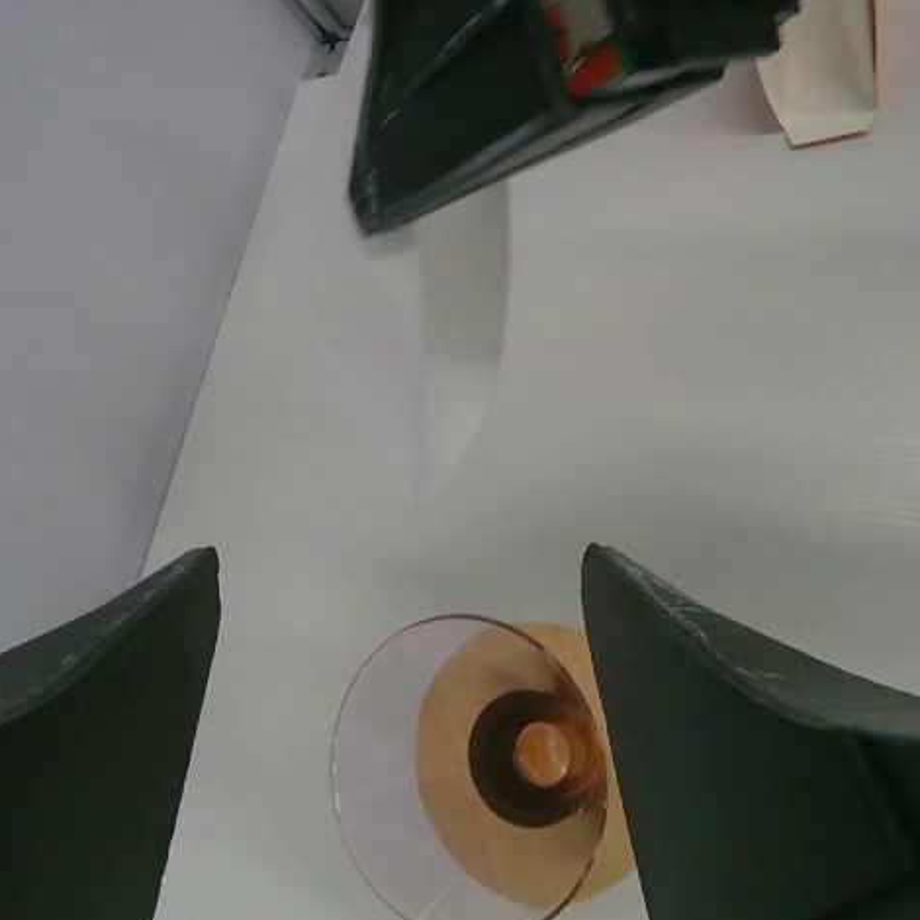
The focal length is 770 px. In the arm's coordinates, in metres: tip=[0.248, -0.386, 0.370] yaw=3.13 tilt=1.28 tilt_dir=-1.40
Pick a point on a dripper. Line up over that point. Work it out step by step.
Dripper: pixel (462, 787)
Where the gripper would land: (736, 679)
Gap right in the picture ~ -0.105 m
Gap up in the picture ~ -0.052 m
Picture right, in the arm's axes = (cos(yaw), sin(yaw)) = (cos(3.13), sin(3.13)) = (-1.000, 0.012)
Picture up, in the arm's axes = (-sin(yaw), cos(yaw)) = (-0.012, -1.000)
Move = gap right * picture right + gap up * picture up = -0.105 * (-1.000, 0.012) + (-0.052) * (-0.012, -1.000) = (0.106, 0.051) m
Target = tip + move = (0.248, -0.386) + (0.106, 0.051) = (0.354, -0.335) m
Distance to move = sqrt(0.106**2 + 0.051**2) = 0.118 m
Already lined up (within 0.02 m)? 0.118 >= 0.02, so no
